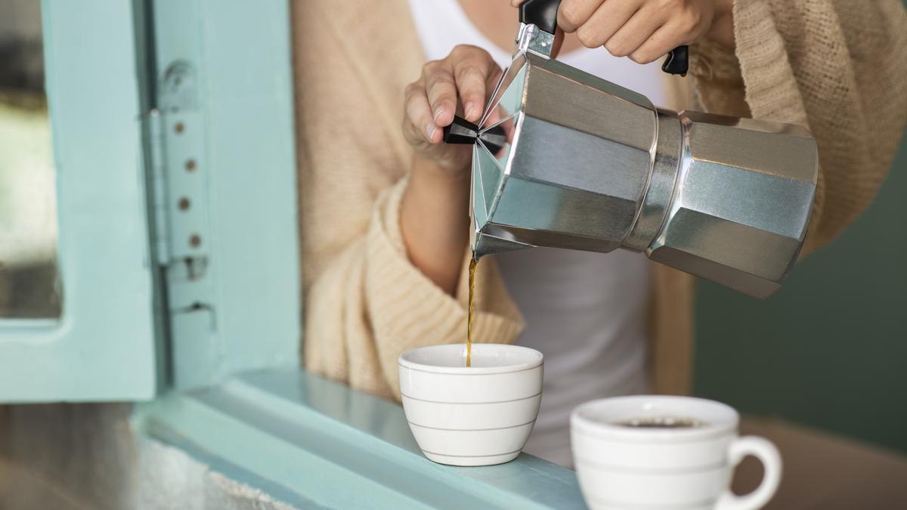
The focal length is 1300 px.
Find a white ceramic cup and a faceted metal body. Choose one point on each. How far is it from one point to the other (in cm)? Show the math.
White ceramic cup: at (665, 455), depth ≈ 62.3 cm
Faceted metal body: at (639, 180), depth ≈ 70.1 cm
Offset in the image plane ≈ 13.7 cm
Depth offset = 70.1 - 62.3 = 7.8 cm
Straight-line distance = √(offset in the image plane² + depth offset²) = √(13.7² + 7.8²) = 15.8 cm
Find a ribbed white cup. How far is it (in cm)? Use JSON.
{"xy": [472, 400], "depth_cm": 72.2}
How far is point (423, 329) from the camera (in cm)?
94.4
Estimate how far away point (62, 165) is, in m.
0.94
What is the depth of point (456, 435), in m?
0.74
